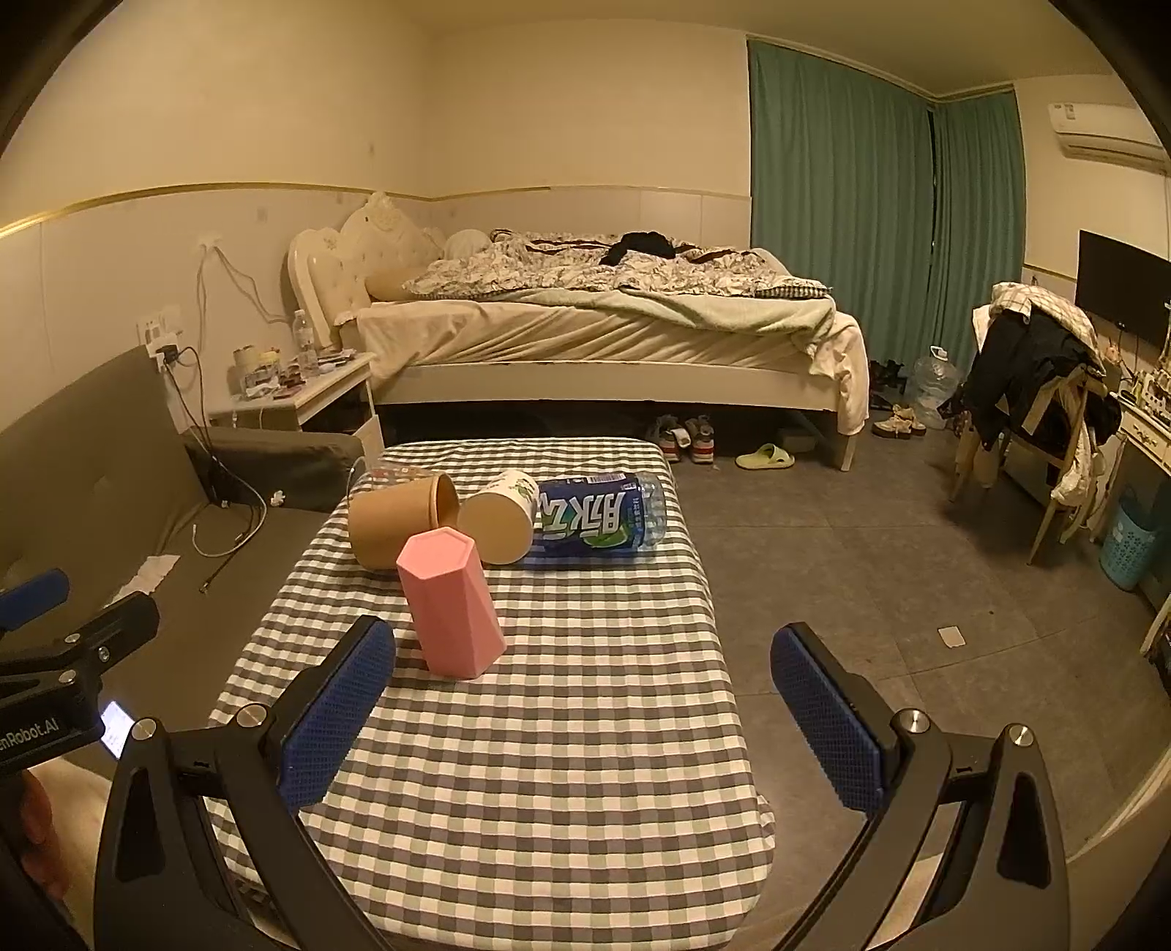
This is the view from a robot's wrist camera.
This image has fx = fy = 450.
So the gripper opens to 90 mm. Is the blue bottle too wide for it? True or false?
false
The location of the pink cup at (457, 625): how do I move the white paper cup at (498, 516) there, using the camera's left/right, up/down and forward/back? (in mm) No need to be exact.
left by 7 mm, down by 65 mm, back by 111 mm
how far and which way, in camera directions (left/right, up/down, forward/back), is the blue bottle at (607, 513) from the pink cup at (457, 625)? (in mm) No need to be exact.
right by 102 mm, up by 69 mm, forward by 112 mm
